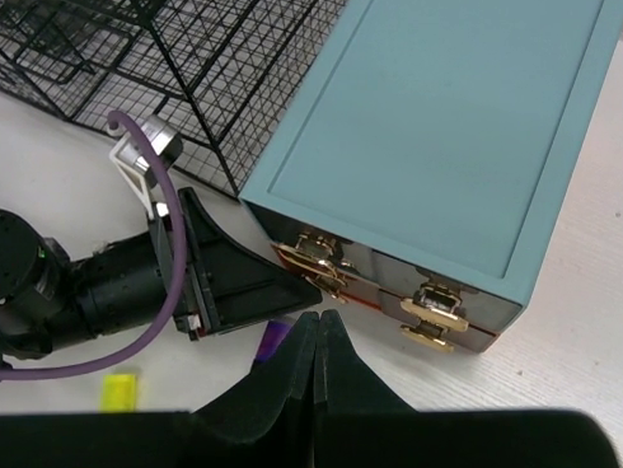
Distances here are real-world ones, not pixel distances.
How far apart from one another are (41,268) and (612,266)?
0.389m

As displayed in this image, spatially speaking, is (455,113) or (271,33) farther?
(271,33)

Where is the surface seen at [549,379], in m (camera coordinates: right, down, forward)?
(0.173, 0.105, 0.349)

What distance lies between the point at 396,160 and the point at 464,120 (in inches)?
1.77

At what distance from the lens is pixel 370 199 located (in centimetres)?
26.8

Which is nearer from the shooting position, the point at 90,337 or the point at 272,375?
the point at 272,375

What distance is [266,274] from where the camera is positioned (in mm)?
348

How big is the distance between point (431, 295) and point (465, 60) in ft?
0.451

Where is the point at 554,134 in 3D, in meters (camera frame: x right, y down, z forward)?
(0.129, -0.053, 0.262)

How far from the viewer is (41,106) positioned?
0.529m

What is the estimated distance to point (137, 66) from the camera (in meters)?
0.534

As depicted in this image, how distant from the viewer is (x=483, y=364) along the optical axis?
1.185 feet

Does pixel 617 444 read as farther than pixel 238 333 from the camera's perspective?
No

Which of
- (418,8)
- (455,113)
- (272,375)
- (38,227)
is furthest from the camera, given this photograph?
(38,227)

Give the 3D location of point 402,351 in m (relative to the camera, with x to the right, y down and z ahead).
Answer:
(0.069, 0.089, 0.375)

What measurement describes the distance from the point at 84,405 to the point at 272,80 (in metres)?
0.332

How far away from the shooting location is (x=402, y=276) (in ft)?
0.914

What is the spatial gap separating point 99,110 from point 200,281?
28.5 cm

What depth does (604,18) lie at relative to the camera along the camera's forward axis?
28.1 centimetres

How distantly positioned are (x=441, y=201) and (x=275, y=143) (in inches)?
3.93

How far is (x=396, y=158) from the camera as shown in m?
0.274

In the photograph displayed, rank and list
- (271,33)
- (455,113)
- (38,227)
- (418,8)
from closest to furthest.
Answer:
(455,113) < (418,8) < (38,227) < (271,33)

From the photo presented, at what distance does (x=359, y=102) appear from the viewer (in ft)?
0.957
